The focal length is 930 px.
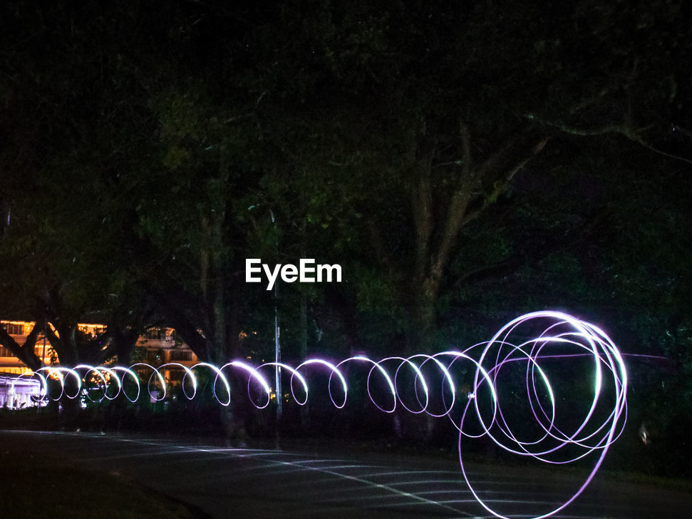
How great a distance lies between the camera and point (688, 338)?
1183 inches

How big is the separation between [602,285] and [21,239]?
18.0 m

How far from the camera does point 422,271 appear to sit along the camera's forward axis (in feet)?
85.5

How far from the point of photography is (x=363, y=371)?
3454 centimetres

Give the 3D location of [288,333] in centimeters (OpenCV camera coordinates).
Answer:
(-264, 342, 4325)

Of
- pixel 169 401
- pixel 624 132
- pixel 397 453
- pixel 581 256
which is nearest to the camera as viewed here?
pixel 624 132

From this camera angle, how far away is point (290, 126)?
70.0 feet

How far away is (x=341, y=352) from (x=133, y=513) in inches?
1299

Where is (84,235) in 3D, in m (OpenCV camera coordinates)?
(-6.71, -0.61, 24.04)

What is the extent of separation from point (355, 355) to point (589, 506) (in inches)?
830

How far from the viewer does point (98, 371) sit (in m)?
42.7

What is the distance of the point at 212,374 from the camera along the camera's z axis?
35495mm

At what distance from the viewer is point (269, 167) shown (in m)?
23.7

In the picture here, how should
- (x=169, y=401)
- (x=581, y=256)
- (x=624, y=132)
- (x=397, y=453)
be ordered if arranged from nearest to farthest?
(x=624, y=132)
(x=397, y=453)
(x=581, y=256)
(x=169, y=401)

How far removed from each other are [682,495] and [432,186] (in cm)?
1370

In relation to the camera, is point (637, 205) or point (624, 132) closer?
point (624, 132)

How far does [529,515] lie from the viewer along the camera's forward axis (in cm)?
1288

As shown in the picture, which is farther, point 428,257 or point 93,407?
point 93,407

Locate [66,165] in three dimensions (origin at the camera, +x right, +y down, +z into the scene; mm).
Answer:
(-6177, -2071, 20740)

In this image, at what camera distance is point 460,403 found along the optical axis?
2907 cm

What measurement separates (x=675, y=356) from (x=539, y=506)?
1926 centimetres

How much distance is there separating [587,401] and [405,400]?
5.64 metres

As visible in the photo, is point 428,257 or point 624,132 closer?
point 624,132
